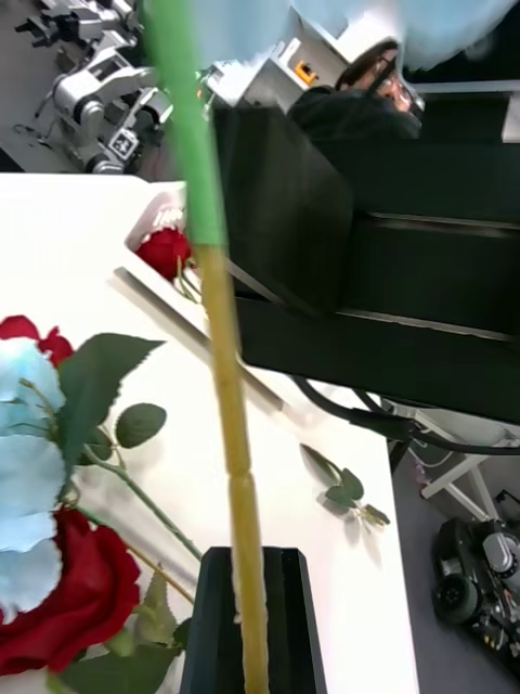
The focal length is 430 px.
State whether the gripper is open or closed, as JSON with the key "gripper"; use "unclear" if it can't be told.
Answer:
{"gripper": "unclear"}
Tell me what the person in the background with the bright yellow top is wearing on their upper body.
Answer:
Their top is black, not yellow.
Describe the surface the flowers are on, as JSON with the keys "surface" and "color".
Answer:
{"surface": "table", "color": "white"}
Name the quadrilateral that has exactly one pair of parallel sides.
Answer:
A trapezoid (trapezium in British English)
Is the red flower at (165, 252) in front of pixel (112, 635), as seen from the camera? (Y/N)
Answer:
N.
